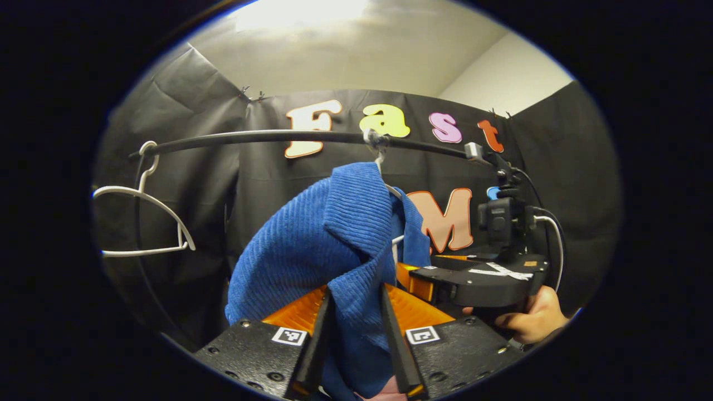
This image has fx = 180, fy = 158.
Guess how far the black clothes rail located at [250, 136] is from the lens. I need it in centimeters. Maybe 18.4 centimeters.
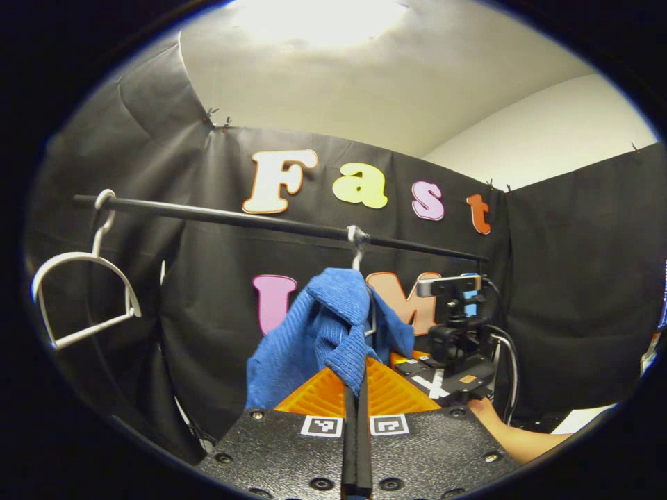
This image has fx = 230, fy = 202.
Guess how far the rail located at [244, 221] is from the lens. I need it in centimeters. Maybe 26.7 centimeters.
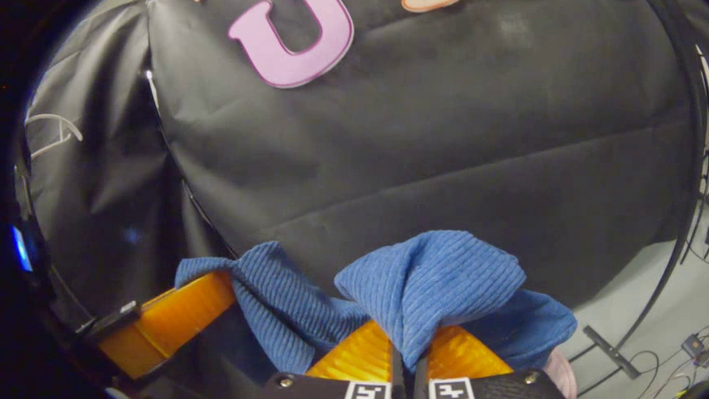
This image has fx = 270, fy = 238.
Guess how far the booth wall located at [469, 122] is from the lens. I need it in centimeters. Maybe 39.8 centimeters.
